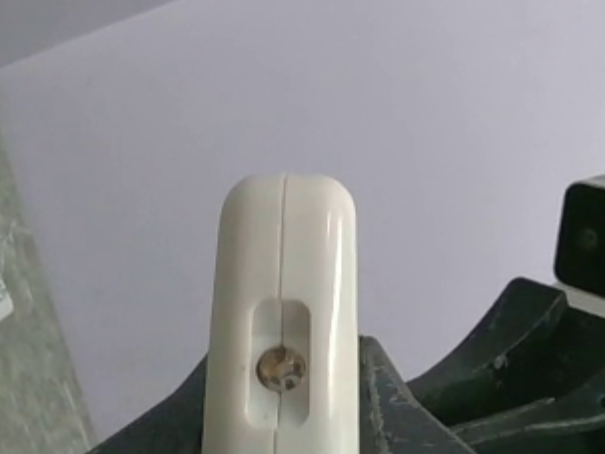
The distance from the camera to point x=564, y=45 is 93 cm.
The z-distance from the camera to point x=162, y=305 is 88 cm.
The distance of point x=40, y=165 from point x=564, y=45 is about 64 cm.
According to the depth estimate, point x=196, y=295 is 89 cm from the camera.
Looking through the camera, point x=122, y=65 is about 96 cm away.
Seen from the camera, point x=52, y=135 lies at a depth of 94 cm.
